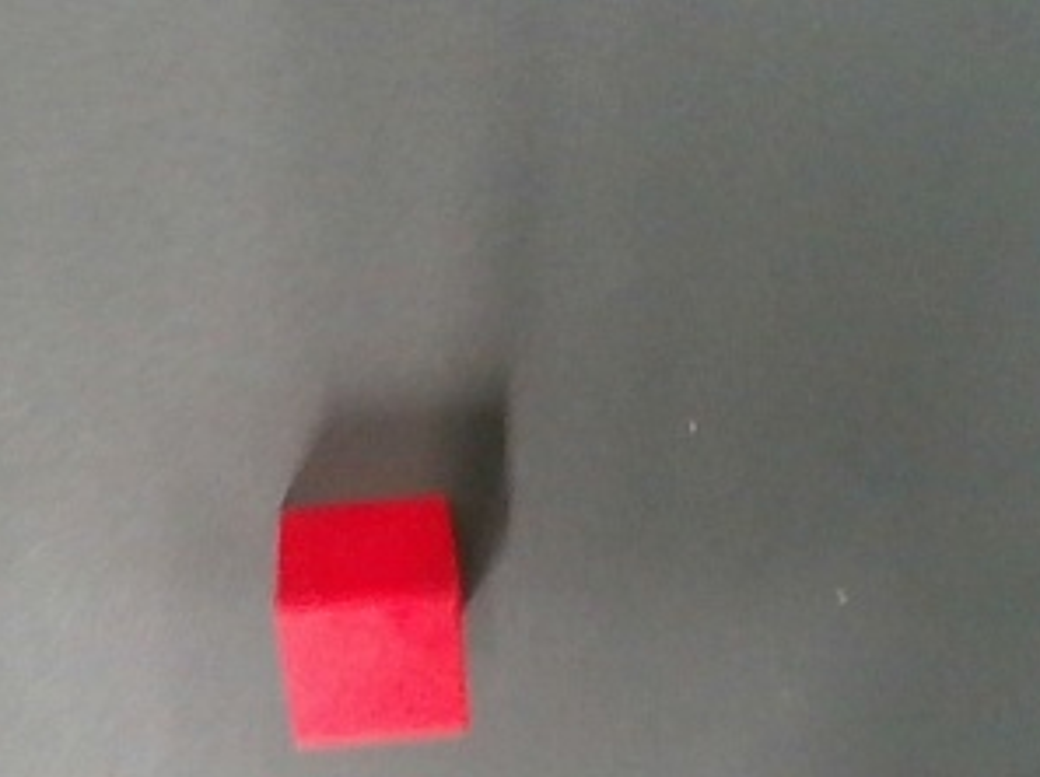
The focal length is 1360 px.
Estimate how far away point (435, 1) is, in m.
0.23
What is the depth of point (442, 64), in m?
0.24
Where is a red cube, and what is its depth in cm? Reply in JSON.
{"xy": [365, 572], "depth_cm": 26.0}
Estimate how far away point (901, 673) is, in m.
0.32
